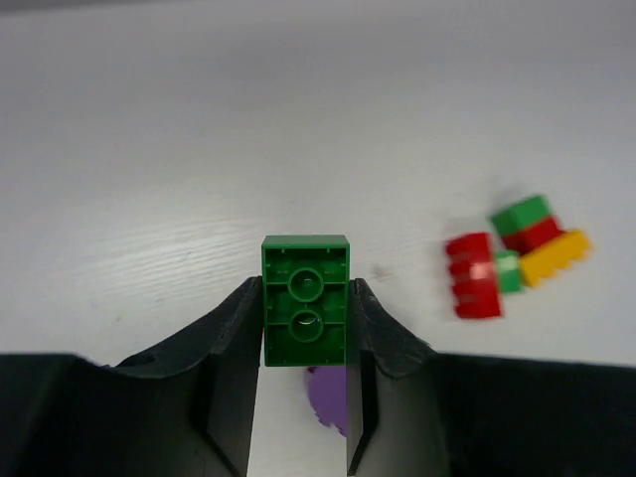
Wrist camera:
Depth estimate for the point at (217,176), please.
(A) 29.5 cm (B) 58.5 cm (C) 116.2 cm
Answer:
(A)
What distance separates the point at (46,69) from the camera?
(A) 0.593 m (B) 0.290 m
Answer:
(B)
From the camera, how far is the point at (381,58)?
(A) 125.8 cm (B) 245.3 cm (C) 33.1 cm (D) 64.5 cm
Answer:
(C)
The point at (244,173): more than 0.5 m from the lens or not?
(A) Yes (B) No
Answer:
(B)
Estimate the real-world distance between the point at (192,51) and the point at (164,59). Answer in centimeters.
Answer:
2.3 cm.
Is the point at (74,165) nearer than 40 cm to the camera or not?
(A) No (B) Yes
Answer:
(B)
